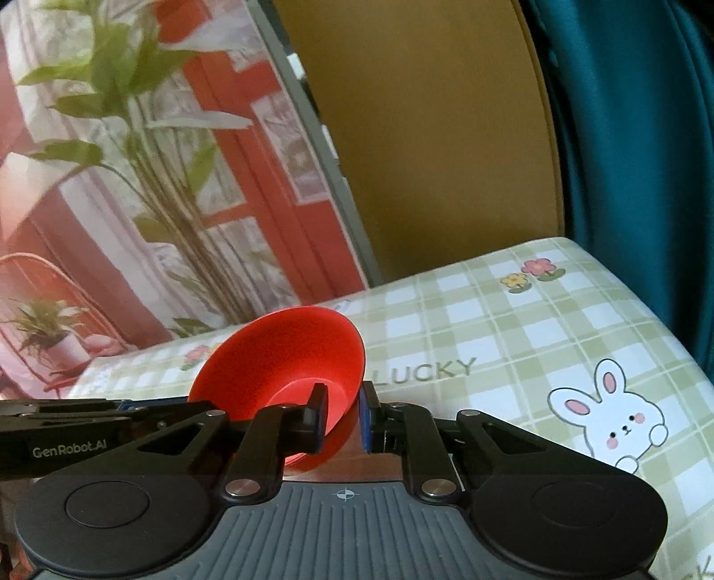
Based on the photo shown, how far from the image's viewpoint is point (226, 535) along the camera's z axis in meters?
0.04

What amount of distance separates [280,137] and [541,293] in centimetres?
34.8

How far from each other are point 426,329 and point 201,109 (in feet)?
1.24

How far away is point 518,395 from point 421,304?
16.5cm

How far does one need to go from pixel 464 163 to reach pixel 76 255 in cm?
65.3

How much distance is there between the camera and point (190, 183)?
0.40 meters

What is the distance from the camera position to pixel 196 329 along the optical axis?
1.903ft

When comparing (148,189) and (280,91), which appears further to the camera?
(148,189)

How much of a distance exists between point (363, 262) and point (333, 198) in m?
0.10

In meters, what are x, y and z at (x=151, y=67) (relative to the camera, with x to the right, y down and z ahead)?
(-0.251, -0.315, 0.289)

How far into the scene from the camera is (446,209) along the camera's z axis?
1.443 ft

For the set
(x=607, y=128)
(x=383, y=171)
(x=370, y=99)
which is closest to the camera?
(x=607, y=128)

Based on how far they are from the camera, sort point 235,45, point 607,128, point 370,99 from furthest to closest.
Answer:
point 370,99
point 235,45
point 607,128

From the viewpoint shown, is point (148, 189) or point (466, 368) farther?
point (148, 189)

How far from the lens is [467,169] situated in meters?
0.40

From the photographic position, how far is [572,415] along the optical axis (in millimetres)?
192

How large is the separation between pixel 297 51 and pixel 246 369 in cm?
38.2

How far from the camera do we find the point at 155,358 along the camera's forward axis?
49.9 centimetres

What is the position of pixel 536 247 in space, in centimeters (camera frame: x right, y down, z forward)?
(24.7, -8.4, 38.1)

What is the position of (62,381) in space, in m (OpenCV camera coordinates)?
(-0.788, 0.193, 0.662)

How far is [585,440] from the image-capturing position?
173 millimetres

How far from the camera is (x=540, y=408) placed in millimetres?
210
